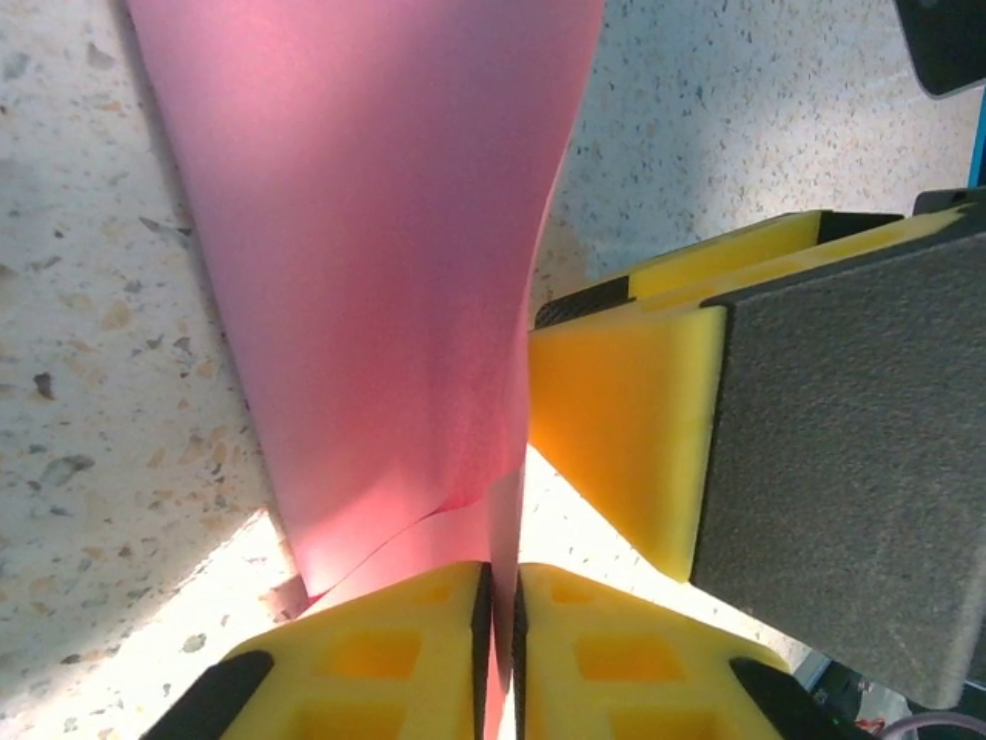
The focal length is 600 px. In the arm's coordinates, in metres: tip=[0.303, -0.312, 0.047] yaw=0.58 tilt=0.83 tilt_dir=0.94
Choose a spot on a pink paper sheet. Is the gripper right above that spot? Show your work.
Pink paper sheet: pixel (372, 147)
Spot straight below the gripper: (374, 517)
Error right in the picture ≈ 0.002 m
Error up in the picture ≈ 0.068 m
Picture right, in the arm's axes = (cos(yaw), sin(yaw)) = (cos(0.58), sin(0.58)) = (0.836, 0.548)
Picture up, in the arm's axes = (-sin(yaw), cos(yaw)) = (-0.548, 0.836)
Move = error right · picture right + error up · picture up = 0.002 · (0.836, 0.548) + 0.068 · (-0.548, 0.836) = (-0.036, 0.058) m
New position = tip + move = (0.303, -0.312) + (-0.036, 0.058) = (0.267, -0.254) m
Length of the move = √((-0.036)² + 0.058²) = 0.068 m
Lined up (within 0.02 m)? 0.068 ≥ 0.02, so no
